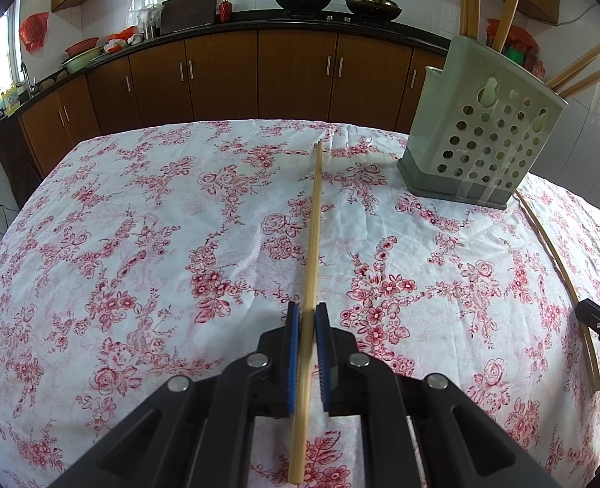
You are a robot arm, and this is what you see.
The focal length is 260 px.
The spot at (349, 199) is further than the spot at (129, 256) by how much? Tell me briefly.
Answer:
Close to 0.045 m.
Depth check: is the spot at (308, 377) in front of the spot at (504, 121) from the camera's point of view? Answer yes or no.
Answer:
yes
Of the spot at (449, 364) and the spot at (511, 214), is the latter farther from the camera? Answer yes or no.
Answer:
yes
what depth is the spot at (392, 64) at
Tell me briefly.
Answer:
0.946 m or so.
